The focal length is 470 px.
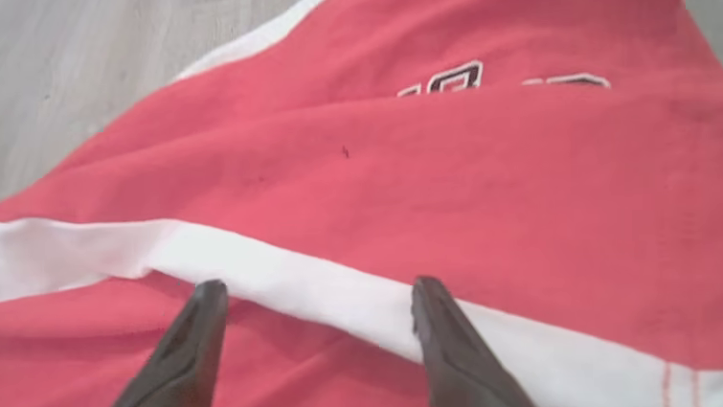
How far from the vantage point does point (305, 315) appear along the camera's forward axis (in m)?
0.111

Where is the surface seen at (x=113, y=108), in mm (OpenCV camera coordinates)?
(-458, -177, 845)

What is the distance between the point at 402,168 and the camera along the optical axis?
0.411 feet

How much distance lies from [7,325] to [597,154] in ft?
0.588

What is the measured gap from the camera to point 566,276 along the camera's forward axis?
98mm

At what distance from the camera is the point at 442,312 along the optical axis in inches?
3.59

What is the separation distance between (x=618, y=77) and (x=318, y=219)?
0.089 metres

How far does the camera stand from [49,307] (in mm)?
144

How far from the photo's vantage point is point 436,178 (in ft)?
0.396

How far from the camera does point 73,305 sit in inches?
5.64

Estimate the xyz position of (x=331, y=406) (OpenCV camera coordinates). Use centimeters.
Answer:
(-0.7, 4.6, 10.2)

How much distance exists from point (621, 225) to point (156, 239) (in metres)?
0.128

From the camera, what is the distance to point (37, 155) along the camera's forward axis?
80.0 cm

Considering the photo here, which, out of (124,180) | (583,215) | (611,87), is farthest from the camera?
(124,180)

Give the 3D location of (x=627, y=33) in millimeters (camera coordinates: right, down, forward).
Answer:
(77, -49, 147)

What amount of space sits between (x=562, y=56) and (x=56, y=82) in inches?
41.78

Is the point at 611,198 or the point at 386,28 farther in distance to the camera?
the point at 386,28

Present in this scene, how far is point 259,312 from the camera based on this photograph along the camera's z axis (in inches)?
4.93

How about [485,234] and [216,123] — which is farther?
[216,123]

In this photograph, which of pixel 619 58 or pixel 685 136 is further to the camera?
pixel 619 58

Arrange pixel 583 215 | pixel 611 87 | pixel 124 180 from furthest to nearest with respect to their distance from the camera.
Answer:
pixel 124 180
pixel 611 87
pixel 583 215

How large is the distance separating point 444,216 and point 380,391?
0.043m

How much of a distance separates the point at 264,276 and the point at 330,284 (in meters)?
0.020
